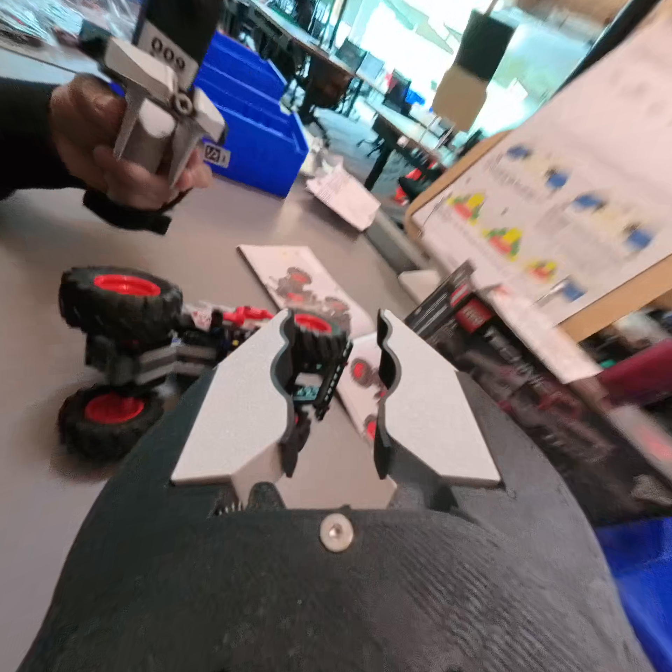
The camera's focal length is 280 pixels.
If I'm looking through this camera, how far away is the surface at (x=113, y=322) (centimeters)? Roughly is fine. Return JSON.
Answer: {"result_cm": 14}
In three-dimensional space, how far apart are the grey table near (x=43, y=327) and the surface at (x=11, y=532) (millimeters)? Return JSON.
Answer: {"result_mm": 147}
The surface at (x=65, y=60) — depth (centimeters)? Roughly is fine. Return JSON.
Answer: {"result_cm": 51}
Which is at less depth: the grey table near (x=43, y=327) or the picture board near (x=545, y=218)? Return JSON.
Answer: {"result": "grey table"}
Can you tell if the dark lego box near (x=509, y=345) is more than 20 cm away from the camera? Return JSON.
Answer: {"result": true}
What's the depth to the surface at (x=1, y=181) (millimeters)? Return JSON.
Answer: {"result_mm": 231}
